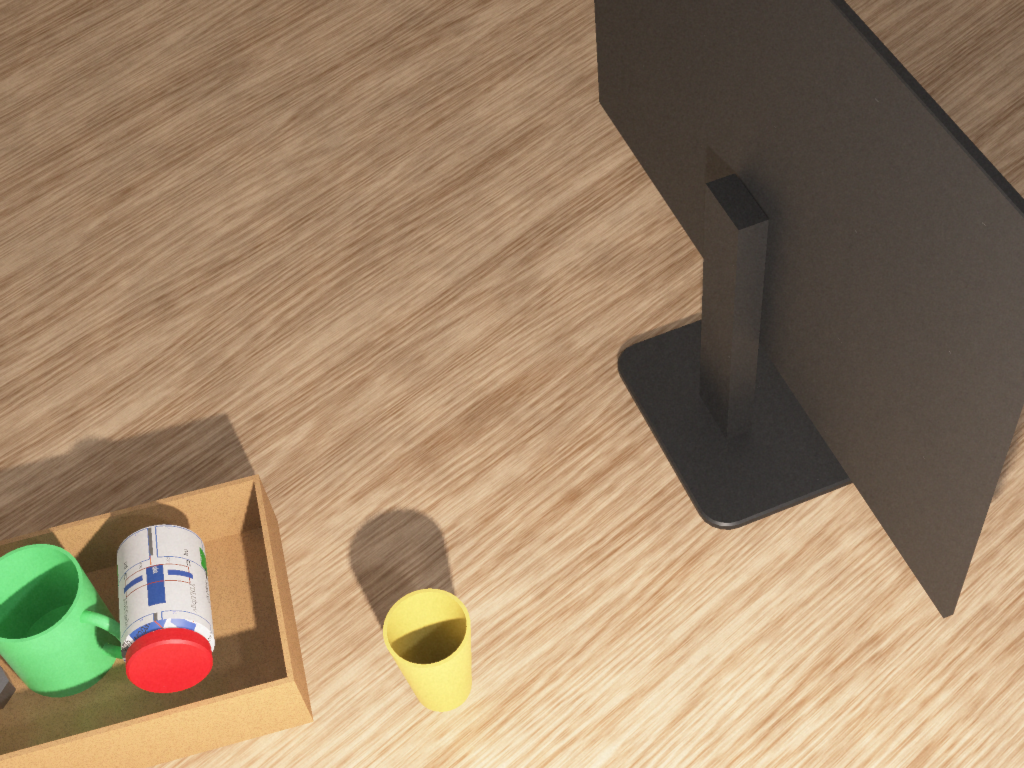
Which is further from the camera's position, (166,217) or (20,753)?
(166,217)

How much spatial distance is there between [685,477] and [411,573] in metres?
0.254

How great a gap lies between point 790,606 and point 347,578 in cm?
37.7

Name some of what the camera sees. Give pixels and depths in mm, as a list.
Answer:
- jar (164, 608): 1079 mm
- mug (38, 606): 1201 mm

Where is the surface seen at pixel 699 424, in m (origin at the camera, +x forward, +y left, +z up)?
(1.270, -0.169, -0.037)

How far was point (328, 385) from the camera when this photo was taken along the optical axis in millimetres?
1348

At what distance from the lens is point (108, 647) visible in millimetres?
1160

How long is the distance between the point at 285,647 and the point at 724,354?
431mm

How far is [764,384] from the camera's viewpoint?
1.291 meters

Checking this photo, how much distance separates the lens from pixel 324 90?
1.613m

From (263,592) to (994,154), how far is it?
0.863 meters

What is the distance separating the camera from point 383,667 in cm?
116.2

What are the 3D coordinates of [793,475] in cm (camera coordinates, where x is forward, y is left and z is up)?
(122.9, -24.6, -8.0)

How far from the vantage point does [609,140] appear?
4.990 feet

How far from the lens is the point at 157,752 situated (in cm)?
111.1

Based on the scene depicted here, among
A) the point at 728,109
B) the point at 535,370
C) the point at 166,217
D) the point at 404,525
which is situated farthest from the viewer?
the point at 166,217

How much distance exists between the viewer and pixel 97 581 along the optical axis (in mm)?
1233

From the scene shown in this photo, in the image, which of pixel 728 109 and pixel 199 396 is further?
pixel 199 396
